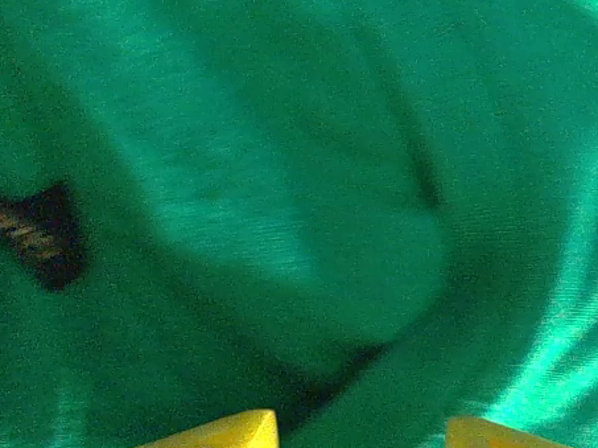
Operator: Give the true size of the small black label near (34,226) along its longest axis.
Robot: About 1.7 cm
